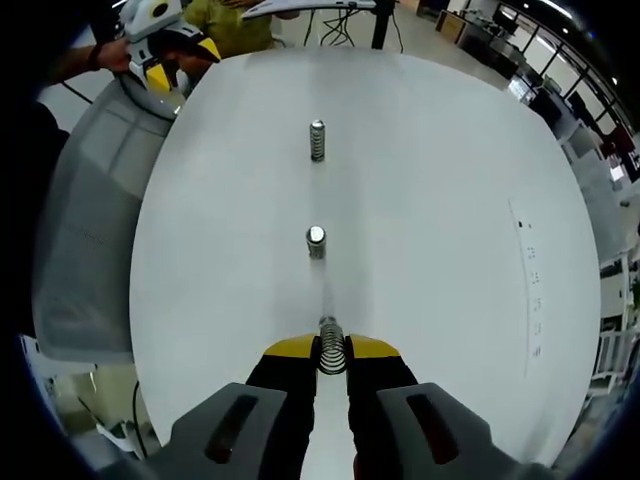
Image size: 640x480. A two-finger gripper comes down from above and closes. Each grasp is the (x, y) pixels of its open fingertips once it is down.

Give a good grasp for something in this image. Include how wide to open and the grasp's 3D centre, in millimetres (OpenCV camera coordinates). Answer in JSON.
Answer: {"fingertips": [[301, 143], [333, 143]], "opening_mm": 36, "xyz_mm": [-13, -112, 216]}

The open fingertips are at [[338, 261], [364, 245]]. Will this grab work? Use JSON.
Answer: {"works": false, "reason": "misses"}

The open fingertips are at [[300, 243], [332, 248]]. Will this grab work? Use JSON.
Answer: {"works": true}

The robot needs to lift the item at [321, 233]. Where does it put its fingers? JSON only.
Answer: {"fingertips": [[295, 246], [337, 244]]}

